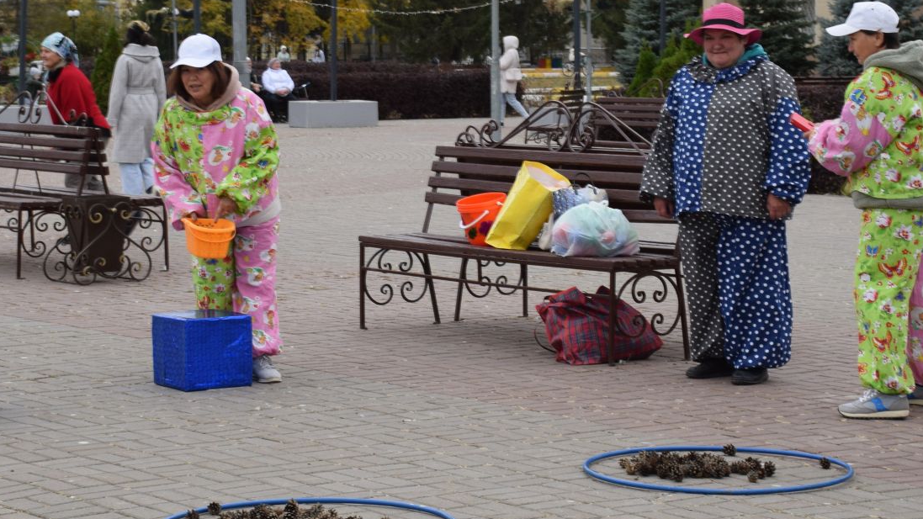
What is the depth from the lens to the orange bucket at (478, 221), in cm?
1020.3
